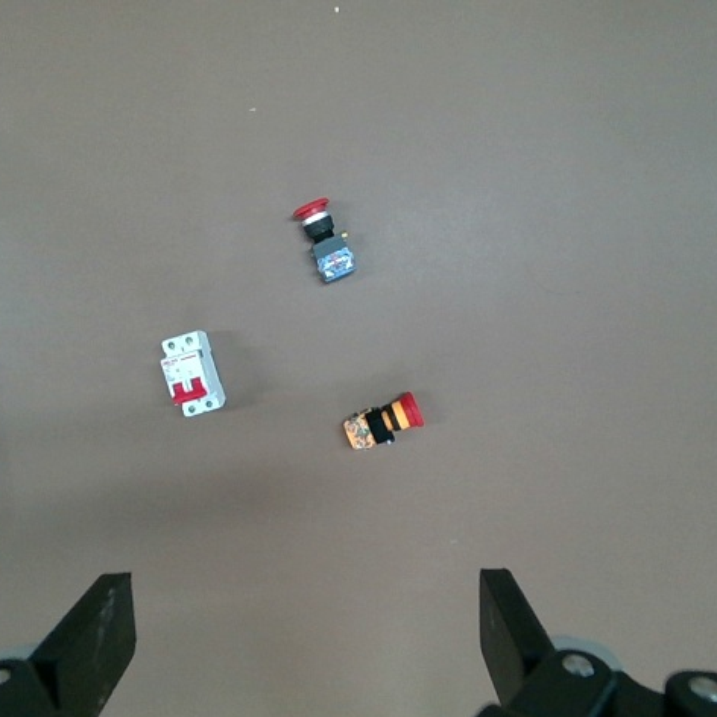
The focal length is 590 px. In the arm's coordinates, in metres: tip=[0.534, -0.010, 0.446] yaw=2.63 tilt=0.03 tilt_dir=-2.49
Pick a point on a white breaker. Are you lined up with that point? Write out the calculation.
White breaker: at (195, 386)
Spot straight below the gripper: (325, 386)
Error right in the image ≈ -0.119 m
Error up in the image ≈ 0.010 m
Image right, in the arm's axes = (cos(yaw), sin(yaw)) = (cos(2.63), sin(2.63)) = (-0.872, 0.490)
Image up, in the arm's axes = (-sin(yaw), cos(yaw)) = (-0.490, -0.872)
Move = error right × image right + error up × image up = -0.119 × (-0.872, 0.490) + 0.010 × (-0.490, -0.872) = (0.099, -0.067) m
New position = tip + move = (0.534, -0.010) + (0.099, -0.067) = (0.633, -0.077) m
Length of the move = √(0.099² + (-0.067)²) = 0.120 m
Lined up (within 0.02 m)? 0.120 ≥ 0.02, so no
